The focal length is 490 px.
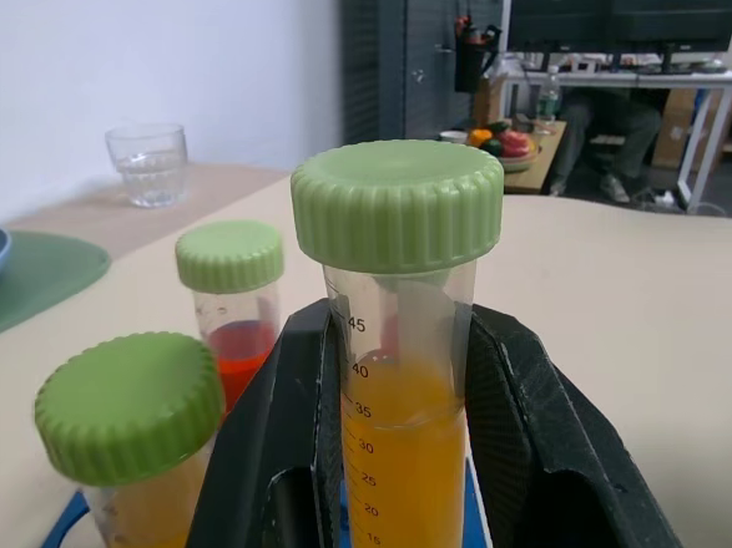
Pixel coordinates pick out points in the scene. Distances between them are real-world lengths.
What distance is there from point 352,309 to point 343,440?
33 mm

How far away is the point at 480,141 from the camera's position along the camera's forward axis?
4.320 ft

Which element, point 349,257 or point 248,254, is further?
point 248,254

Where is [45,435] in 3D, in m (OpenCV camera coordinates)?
(-0.059, 0.030, 0.087)

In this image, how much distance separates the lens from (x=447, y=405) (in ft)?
0.287

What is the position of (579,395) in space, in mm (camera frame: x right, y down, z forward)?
(29, 16, 67)

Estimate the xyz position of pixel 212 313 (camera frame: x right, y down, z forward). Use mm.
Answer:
(-49, 12, 154)

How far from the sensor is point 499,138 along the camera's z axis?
4.299ft

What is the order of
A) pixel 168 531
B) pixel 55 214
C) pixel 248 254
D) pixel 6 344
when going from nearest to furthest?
pixel 168 531 → pixel 248 254 → pixel 6 344 → pixel 55 214

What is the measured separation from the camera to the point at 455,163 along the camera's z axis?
0.246 ft

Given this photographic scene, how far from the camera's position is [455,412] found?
9.0 cm

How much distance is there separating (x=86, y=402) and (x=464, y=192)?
78 mm

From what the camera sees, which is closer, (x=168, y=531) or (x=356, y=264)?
(x=356, y=264)

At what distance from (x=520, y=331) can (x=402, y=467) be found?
35mm

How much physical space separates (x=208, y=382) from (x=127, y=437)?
0.72 inches

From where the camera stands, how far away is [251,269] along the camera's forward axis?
149mm

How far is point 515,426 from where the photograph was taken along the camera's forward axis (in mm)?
64

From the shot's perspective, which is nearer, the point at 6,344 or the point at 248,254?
the point at 248,254

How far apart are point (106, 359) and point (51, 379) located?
1.1 cm

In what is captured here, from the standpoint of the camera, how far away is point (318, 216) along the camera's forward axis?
70 millimetres

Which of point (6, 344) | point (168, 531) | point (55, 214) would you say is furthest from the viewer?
point (55, 214)

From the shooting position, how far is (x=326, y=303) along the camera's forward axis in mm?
89

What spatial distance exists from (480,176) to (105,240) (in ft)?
1.594
